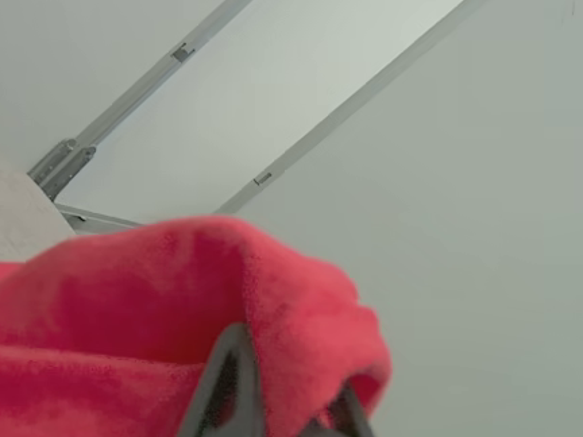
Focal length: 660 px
Question: What's the depth of the spot at pixel column 108, row 177 in this frame, in metres? Roughly is fine.
Answer: Roughly 1.42 m.

Question: How much distance lies between the spot at pixel column 108, row 177 and the spot at pixel column 367, row 216, point to point, in metres? Roughly is fine.
Answer: 0.70 m or so.

Question: Do you think the spot at pixel column 242, row 45 or the spot at pixel column 441, row 405 is closer to the camera?
Answer: The spot at pixel column 441, row 405 is in front.

Question: what depth is the spot at pixel column 24, row 4 at
[metres] Roughly is fine.
Answer: Estimated at 0.92 m.

Question: How far is the spot at pixel column 24, row 4 located from the spot at pixel column 579, row 198, in metres? Roughly is fine.
Answer: It comes to 0.79 m.

Question: distance camera the spot at pixel column 367, row 216
[metres] Roughly is fine.
Answer: Estimated at 0.94 m.

Question: How long would a straight line from the spot at pixel column 571, row 401 to the spot at pixel column 242, row 45 be, in metres? Roughly is fine.
Answer: Around 0.87 m.

Question: Report the depth value at the spot at pixel column 571, row 401. [metres] Roughly is fine.
Answer: Its depth is about 0.90 m.

